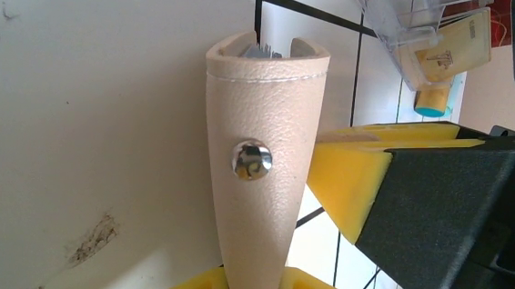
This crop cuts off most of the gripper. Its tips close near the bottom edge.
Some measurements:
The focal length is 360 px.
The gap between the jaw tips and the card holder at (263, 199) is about 0.04 m.
